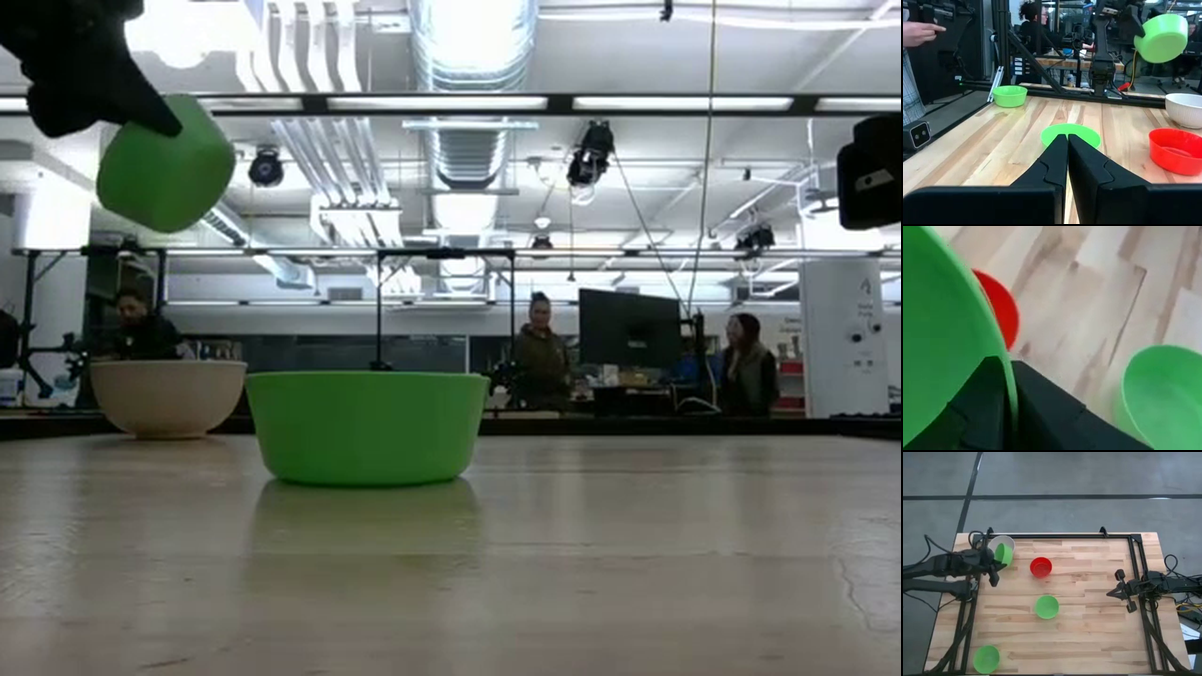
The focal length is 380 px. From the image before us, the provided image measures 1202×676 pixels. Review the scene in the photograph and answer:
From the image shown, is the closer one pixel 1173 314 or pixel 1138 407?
pixel 1138 407

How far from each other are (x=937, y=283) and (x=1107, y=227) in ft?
1.533

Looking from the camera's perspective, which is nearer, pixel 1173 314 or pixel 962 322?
pixel 962 322

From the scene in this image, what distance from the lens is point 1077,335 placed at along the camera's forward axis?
17.09 inches

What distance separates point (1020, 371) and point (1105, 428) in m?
0.033

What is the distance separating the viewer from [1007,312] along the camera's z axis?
1.252 ft

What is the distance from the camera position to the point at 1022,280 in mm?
455

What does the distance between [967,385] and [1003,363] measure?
0.045 feet

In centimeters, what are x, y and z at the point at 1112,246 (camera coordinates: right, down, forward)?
(7.9, -12.5, 53.5)

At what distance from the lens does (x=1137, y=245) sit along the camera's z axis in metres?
0.551

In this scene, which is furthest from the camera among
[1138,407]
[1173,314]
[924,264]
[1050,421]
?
[1173,314]

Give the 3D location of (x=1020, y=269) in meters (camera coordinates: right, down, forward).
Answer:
(-0.040, -0.084, 0.464)

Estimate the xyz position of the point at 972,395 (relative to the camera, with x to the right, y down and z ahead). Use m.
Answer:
(-0.017, 0.012, 0.080)

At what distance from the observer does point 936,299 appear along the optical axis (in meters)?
0.128

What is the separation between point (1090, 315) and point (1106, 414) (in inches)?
4.65

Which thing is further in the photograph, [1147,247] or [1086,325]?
[1147,247]

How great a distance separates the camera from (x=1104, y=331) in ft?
1.465

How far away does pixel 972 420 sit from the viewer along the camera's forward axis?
0.227ft

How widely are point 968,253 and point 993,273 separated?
42 millimetres

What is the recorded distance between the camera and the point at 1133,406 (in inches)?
15.70

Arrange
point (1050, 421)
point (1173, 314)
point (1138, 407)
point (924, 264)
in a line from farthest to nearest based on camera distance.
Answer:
1. point (1173, 314)
2. point (1138, 407)
3. point (924, 264)
4. point (1050, 421)

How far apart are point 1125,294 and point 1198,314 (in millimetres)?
91

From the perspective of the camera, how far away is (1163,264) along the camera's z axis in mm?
542
